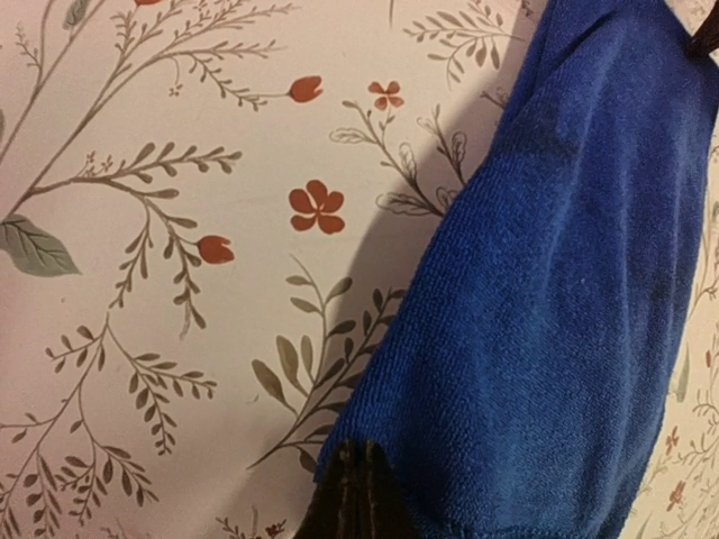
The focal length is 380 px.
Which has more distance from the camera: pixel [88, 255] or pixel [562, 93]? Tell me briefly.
Comparing pixel [562, 93] with pixel [88, 255], the object at greater depth is pixel [562, 93].

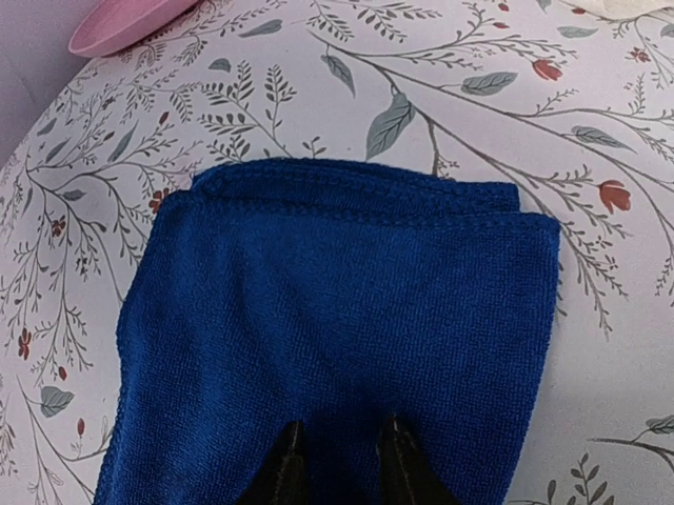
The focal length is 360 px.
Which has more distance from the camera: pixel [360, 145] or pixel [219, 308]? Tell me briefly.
Comparing pixel [219, 308] with pixel [360, 145], the object at greater depth is pixel [360, 145].

